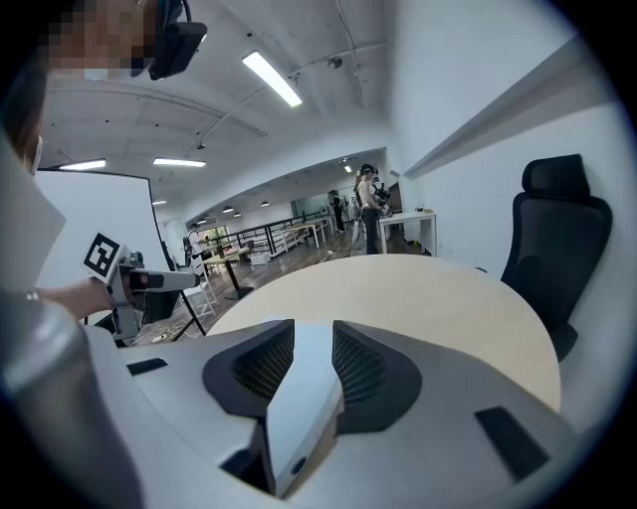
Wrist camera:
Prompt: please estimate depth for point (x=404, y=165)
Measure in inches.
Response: I'd estimate 86.5 in.

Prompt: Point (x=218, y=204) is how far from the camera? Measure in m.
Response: Around 4.541 m.

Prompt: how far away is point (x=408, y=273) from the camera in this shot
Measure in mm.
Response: That's 532 mm.

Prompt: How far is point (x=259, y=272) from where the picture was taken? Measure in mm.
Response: About 3337 mm from the camera.

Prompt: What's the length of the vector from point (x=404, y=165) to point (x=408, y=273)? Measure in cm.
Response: They're about 258.2 cm apart.

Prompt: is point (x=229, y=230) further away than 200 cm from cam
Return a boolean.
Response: true

